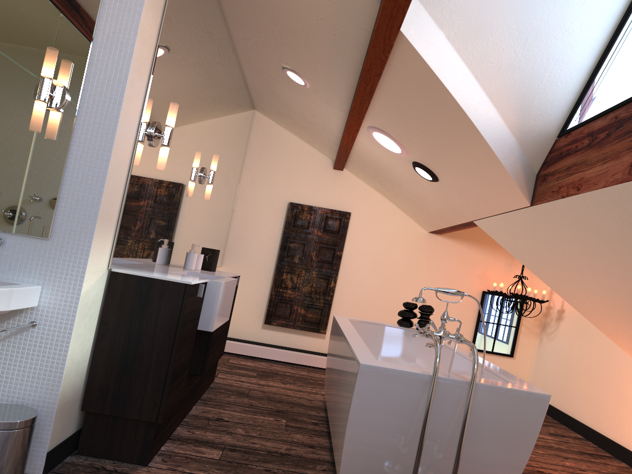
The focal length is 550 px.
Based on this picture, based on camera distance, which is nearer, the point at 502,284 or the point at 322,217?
the point at 502,284

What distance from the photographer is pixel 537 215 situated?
3.09 metres

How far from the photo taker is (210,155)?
4008 mm

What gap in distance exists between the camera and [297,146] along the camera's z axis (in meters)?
5.72

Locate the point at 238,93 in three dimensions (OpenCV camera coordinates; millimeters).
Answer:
(-655, -1399, 4628)

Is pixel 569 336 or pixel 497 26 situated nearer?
pixel 497 26

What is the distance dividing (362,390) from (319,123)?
2.95m

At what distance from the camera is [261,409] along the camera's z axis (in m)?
3.70

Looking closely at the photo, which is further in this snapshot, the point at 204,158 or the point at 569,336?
the point at 569,336

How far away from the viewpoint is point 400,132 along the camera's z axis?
3.57 metres

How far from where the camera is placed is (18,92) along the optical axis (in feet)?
7.23

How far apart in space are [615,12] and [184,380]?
2723mm

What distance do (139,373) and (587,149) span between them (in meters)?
2.33

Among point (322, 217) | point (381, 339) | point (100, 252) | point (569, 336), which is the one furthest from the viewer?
point (322, 217)

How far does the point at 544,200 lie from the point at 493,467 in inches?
56.5

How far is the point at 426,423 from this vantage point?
2.21m

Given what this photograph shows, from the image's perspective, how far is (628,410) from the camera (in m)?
4.02

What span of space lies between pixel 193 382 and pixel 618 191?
8.04ft

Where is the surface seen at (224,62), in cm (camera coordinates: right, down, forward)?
(-65, -139, 386)

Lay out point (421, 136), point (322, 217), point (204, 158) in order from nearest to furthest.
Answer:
1. point (421, 136)
2. point (204, 158)
3. point (322, 217)

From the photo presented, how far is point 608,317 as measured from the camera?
9.48ft

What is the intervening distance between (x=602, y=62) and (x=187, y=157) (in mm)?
2321

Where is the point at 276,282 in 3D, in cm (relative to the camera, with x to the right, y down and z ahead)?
(-40, 25, 561)
